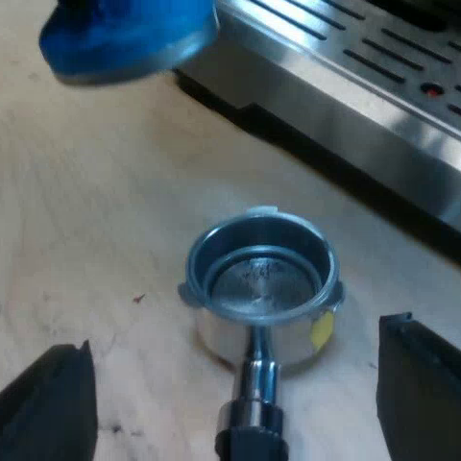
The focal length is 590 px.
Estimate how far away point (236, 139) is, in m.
0.338
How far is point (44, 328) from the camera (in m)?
0.253
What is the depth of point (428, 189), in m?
0.263
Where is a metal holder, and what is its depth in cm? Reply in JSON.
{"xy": [263, 271], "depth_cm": 25.2}
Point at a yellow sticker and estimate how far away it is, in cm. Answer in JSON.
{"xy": [321, 331], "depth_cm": 22.6}
